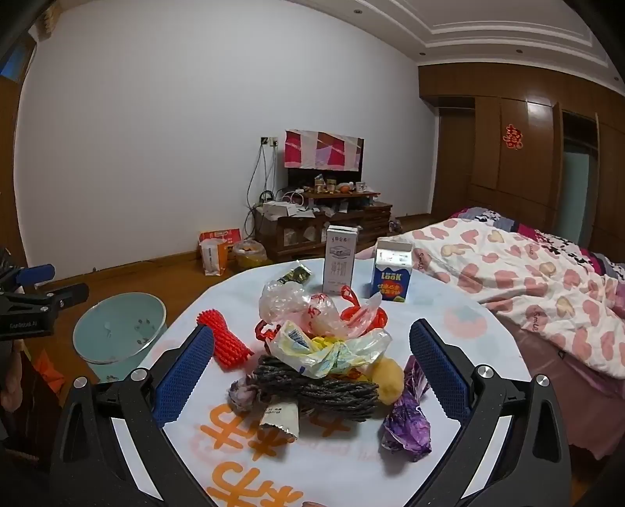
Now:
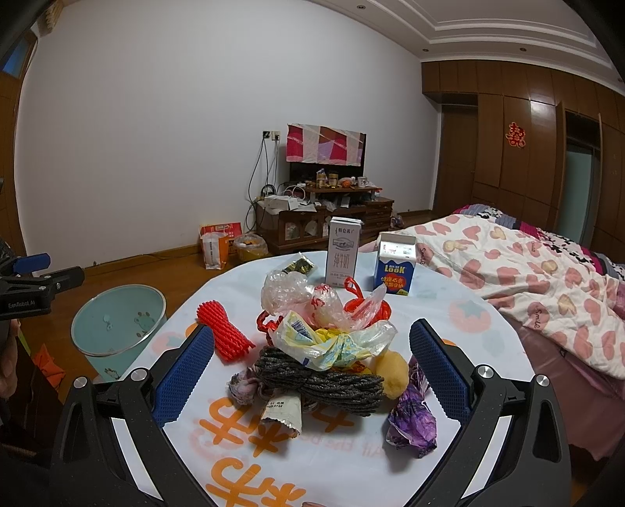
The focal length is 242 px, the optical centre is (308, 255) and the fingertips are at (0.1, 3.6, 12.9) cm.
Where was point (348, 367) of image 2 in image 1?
[344, 374]
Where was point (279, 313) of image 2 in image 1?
[276, 322]
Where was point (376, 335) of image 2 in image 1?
[371, 343]
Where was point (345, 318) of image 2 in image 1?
[341, 326]
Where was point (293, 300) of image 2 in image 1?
[290, 309]
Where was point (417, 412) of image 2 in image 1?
[411, 417]
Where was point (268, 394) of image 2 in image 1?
[267, 400]
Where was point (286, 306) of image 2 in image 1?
[283, 315]
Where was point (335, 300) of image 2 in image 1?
[331, 308]
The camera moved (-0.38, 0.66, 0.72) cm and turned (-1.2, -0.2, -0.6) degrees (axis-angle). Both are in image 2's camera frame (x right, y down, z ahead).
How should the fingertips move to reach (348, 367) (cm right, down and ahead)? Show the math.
Same point in image 1: (344, 374)
Lens distortion: small
Corrected for the turn = (344, 374) rotated by (1.2, 0.2, 0.6) degrees = (343, 368)
Parallax in x = 343 - 348 = -5 px, too small to triangulate
Depth ~ 23.4 cm
Right of the camera ~ 4.2 cm
Down from the camera ~ 11.8 cm
Offset = (right, down, depth) - fingertips = (4.2, 11.8, 23.4) - (0.1, 3.6, 12.9) = (4.1, 8.2, 10.5) cm
If I closed now, would that point be between the fingertips? no
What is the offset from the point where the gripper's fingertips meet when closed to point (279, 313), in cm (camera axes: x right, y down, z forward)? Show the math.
Same point in image 1: (276, 322)
Lens distortion: small
Corrected for the turn = (276, 322) rotated by (1.2, 0.2, 0.6) degrees = (276, 316)
Parallax in x = 276 - 279 = -3 px, too small to triangulate
Depth ~ 26.8 cm
Right of the camera ~ -3.3 cm
Down from the camera ~ 6.6 cm
Offset = (right, down, depth) - fingertips = (-3.3, 6.6, 26.8) - (0.1, 3.6, 12.9) = (-3.4, 3.0, 13.9) cm
If I closed now, would that point be between the fingertips? no
